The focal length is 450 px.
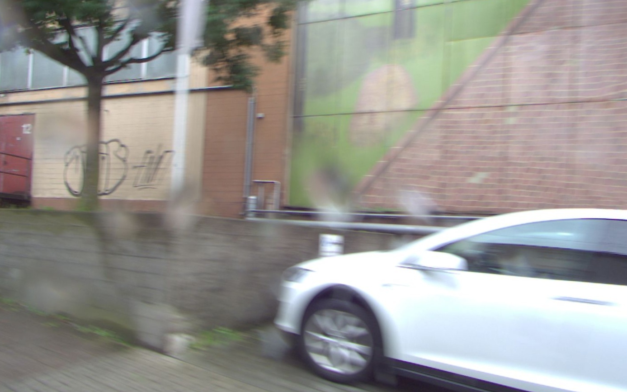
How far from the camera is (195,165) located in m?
12.1

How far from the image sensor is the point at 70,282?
4.84m

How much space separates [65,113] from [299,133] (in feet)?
25.3

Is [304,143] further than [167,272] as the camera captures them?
Yes

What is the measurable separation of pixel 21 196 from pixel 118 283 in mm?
11970

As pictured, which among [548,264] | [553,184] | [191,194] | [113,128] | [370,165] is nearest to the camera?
[548,264]

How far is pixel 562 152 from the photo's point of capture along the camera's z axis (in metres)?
9.65

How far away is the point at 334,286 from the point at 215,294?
1409 millimetres

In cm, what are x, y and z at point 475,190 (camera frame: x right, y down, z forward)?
(357, -11, 1008)

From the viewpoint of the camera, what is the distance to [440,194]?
33.8 feet

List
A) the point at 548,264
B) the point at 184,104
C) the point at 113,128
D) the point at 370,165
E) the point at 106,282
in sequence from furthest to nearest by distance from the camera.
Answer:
the point at 113,128 → the point at 370,165 → the point at 184,104 → the point at 106,282 → the point at 548,264

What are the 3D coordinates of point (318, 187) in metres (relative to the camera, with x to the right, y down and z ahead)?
(0.10, -0.20, 11.23)

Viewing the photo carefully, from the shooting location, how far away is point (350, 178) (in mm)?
10975

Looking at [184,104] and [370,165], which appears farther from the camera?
[370,165]

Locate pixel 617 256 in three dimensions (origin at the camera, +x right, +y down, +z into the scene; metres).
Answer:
(2.07, 0.40, 3.12)

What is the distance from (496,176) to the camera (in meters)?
9.99

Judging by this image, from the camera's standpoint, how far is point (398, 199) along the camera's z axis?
1056cm

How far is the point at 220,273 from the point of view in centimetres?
469

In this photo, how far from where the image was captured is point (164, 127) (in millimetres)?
12501

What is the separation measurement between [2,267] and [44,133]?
9.73 meters

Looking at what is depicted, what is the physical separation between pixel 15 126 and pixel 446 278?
1539 cm

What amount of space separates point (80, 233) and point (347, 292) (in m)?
3.06

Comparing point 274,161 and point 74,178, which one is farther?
point 74,178
